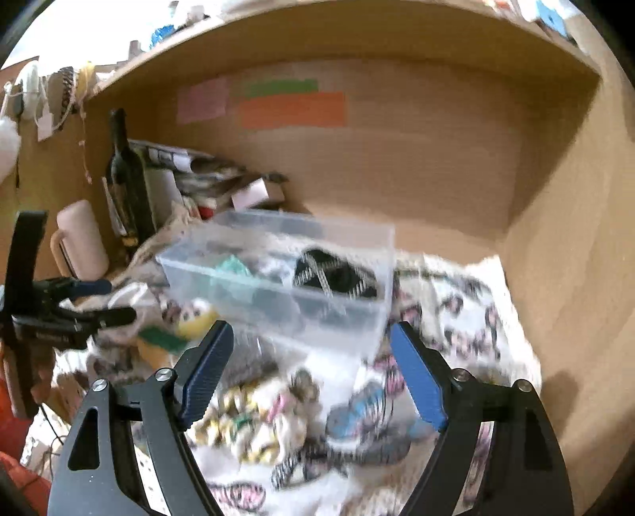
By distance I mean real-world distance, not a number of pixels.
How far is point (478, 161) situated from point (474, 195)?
0.06 meters

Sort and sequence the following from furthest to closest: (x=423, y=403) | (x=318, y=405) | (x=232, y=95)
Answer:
(x=232, y=95) > (x=318, y=405) > (x=423, y=403)

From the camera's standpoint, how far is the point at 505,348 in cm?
21.3

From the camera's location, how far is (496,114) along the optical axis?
10.22 inches

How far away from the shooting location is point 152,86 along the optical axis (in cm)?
33.0

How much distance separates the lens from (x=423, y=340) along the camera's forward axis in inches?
9.49

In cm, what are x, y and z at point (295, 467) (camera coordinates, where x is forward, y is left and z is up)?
(13.0, 1.2, -14.7)

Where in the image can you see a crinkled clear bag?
[249,361]

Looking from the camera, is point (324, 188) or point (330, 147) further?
point (324, 188)

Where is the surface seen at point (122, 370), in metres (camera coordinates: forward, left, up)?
(0.183, 0.200, -0.113)

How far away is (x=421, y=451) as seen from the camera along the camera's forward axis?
0.407ft

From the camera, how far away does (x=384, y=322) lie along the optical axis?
0.619ft

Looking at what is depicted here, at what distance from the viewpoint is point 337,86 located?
1.089 feet

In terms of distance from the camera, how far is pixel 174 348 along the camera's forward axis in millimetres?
186

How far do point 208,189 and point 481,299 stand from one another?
46.0 centimetres

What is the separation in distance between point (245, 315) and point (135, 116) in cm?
54.7

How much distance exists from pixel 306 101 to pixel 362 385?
42.9 centimetres

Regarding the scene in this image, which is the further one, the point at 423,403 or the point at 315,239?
the point at 315,239
